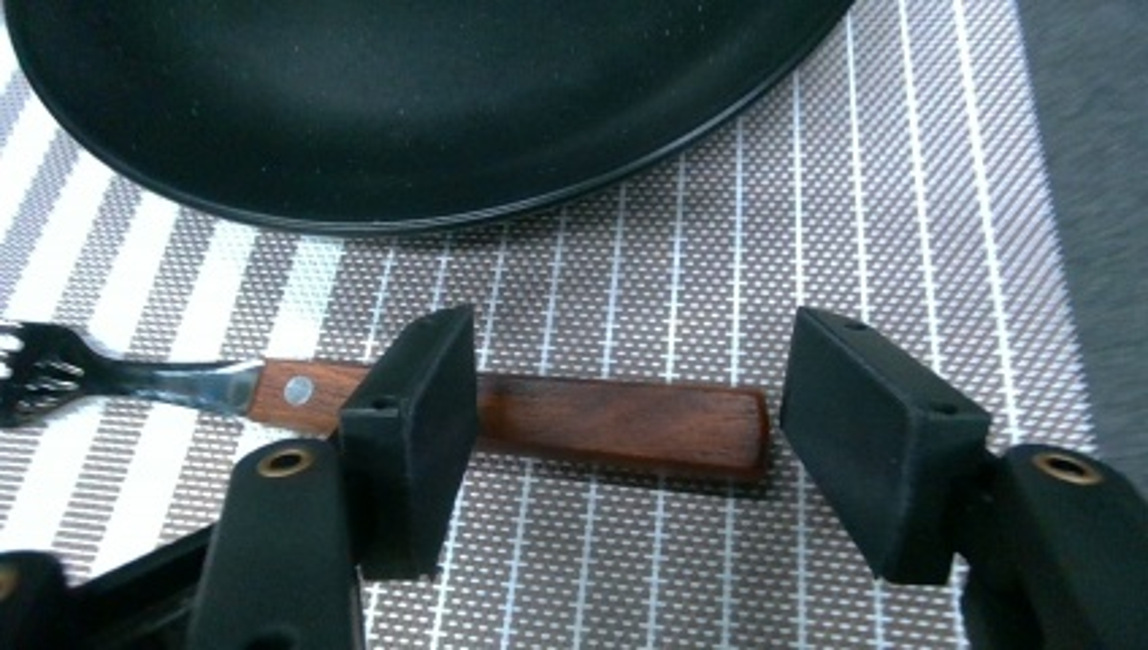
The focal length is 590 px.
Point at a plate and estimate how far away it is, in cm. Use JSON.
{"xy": [407, 93], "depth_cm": 13.7}
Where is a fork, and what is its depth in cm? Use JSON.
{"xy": [597, 423], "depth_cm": 10.5}
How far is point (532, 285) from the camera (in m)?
0.127
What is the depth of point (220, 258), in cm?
13.7
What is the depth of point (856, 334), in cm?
8.2
